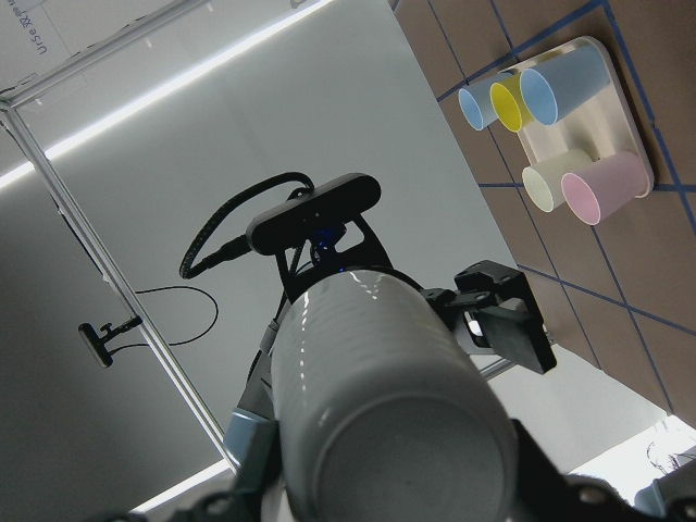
the spot at [674, 337] depth value (cm) = 79.5
the spot at [218, 124]/the spot at [201, 399] closer to camera = spot at [201, 399]
distance camera to the spot at [529, 246] (cm) = 119.6
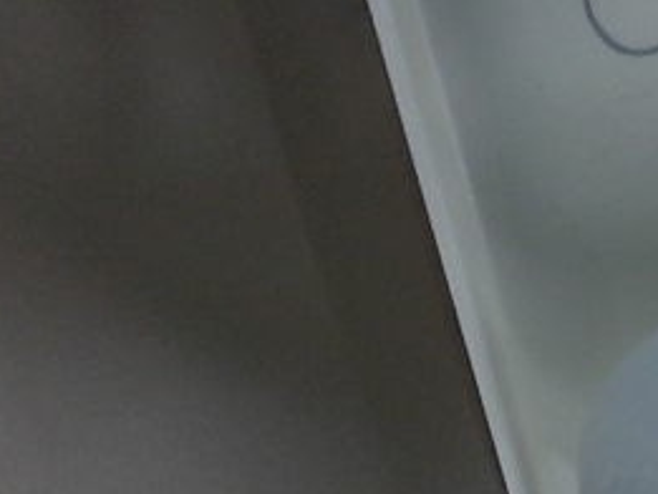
the spot at [480, 381] depth value (cm) = 21.7
distance camera to the spot at [444, 16] (cm) = 21.2
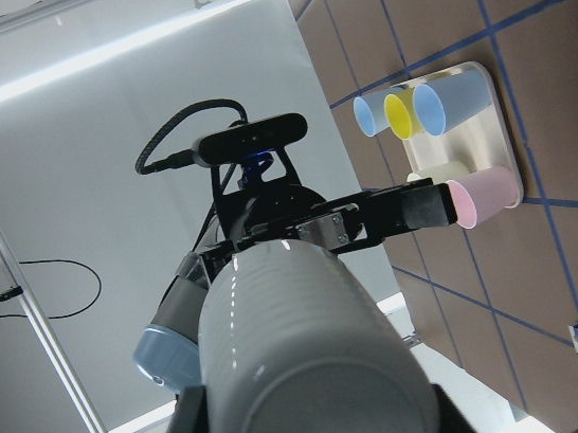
the spot at [556, 254] depth value (cm) = 70.2
distance camera to the spot at [418, 267] (cm) = 121.4
